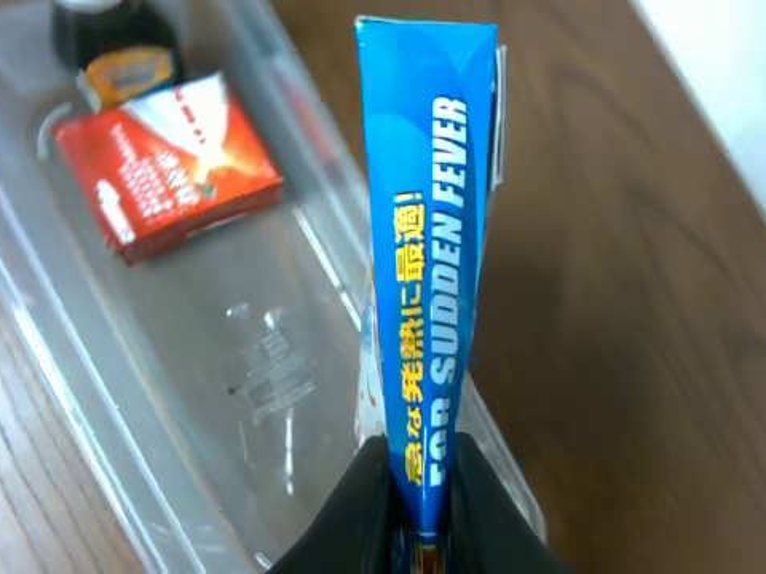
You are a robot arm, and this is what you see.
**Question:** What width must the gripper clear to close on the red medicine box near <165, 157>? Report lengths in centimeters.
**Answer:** 8.2 centimeters

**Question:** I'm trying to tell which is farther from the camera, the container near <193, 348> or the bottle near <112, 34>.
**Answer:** the container

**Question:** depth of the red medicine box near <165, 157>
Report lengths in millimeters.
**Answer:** 248 millimeters

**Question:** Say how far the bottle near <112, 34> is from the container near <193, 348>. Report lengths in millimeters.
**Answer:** 151 millimeters

